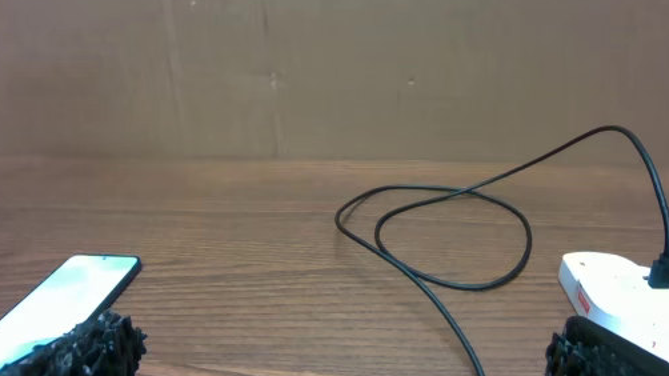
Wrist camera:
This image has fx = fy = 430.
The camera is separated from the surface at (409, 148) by 62.1 centimeters.
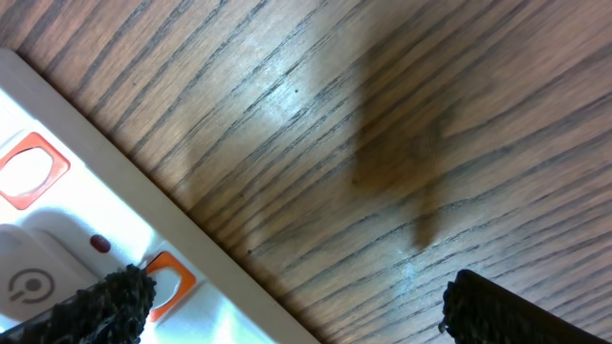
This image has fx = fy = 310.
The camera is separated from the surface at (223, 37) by 9.7 centimeters.
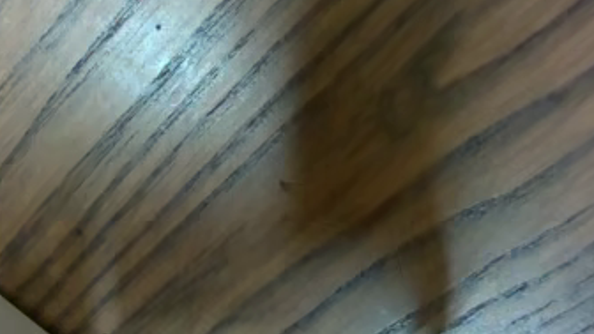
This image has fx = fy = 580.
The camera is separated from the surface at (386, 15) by 10.0 centimeters.
